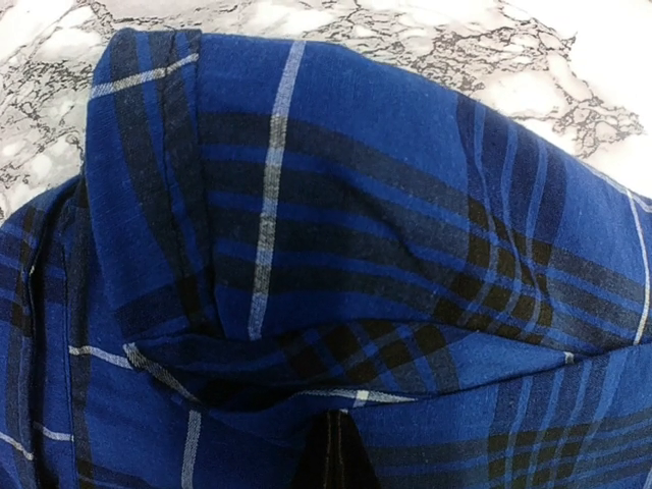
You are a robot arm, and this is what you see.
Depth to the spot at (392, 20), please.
It's about 98 mm away.
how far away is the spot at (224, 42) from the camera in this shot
The spot at (224, 42) sits about 81 mm away.
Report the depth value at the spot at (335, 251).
About 88 mm from the camera.
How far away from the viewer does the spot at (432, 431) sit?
Looks like 89 mm.
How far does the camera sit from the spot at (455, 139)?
Around 90 mm.
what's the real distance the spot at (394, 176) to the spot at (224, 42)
Straight line: 61 mm.
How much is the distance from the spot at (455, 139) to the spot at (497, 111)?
~29 mm
